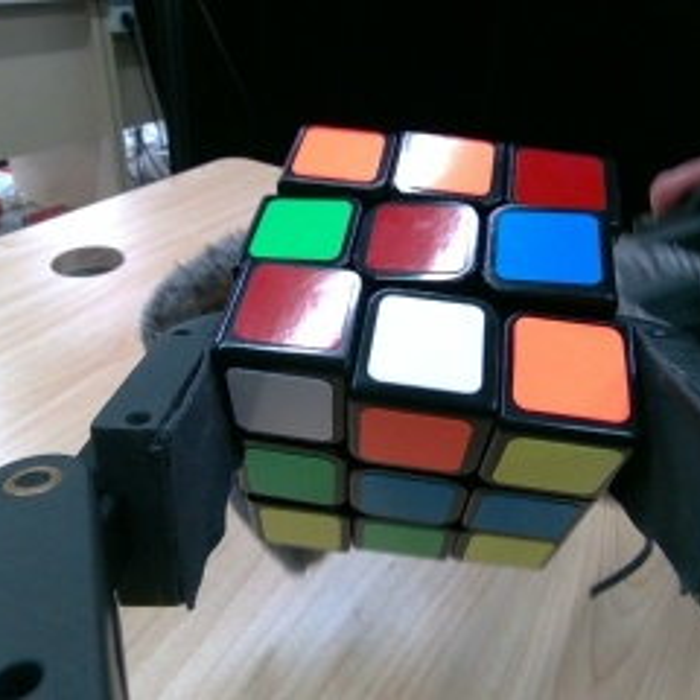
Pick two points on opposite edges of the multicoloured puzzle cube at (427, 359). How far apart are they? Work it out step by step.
Actual size: about 8.4 cm
Edges: (411, 557), (447, 135)
Size in the image = sqrt((447 - 411)^2 + (557 - 135)^2) = 424 px
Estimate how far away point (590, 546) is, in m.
0.259
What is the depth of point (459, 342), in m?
0.088
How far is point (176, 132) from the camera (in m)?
1.480
